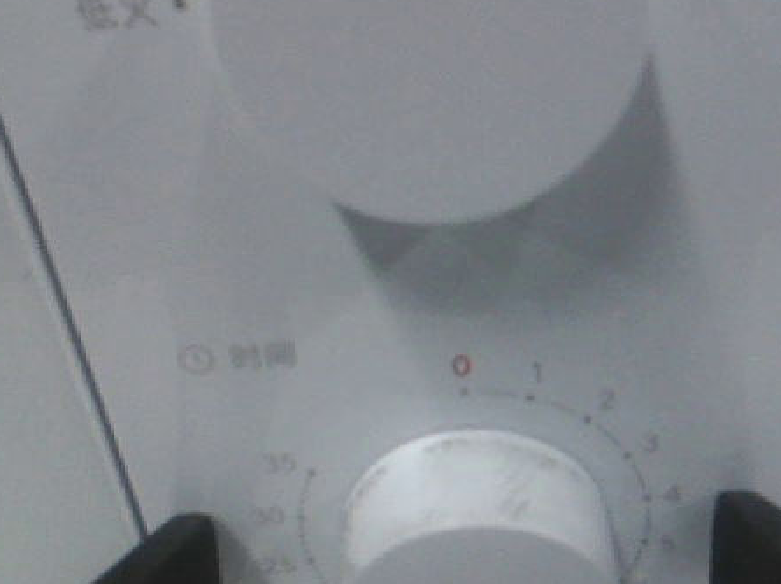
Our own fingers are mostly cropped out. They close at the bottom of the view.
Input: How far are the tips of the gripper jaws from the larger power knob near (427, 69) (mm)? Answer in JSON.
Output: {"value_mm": 71}
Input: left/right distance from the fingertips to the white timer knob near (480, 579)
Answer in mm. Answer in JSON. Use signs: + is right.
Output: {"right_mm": 3}
